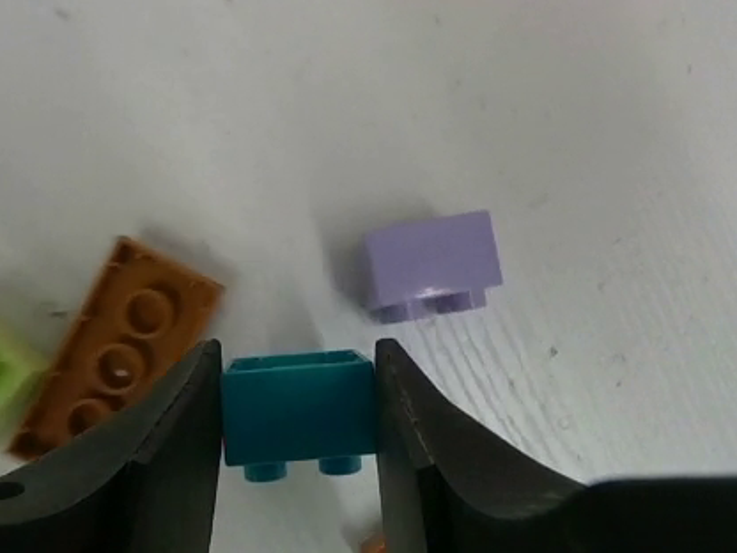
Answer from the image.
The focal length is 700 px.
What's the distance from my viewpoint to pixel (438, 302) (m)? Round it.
0.18 m
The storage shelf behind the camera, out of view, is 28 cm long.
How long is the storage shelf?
The storage shelf is 28 cm long.
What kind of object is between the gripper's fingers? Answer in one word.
Brick
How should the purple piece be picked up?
Grip it gently by two opposite flat sides, keeping clear of its studs.
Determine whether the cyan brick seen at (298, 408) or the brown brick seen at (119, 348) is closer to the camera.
the cyan brick
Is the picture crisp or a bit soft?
It is a bit soft, and the green object at the left edge is especially blurry.
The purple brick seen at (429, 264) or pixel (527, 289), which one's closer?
the purple brick seen at (429, 264)
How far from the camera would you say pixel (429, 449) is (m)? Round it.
0.09 m
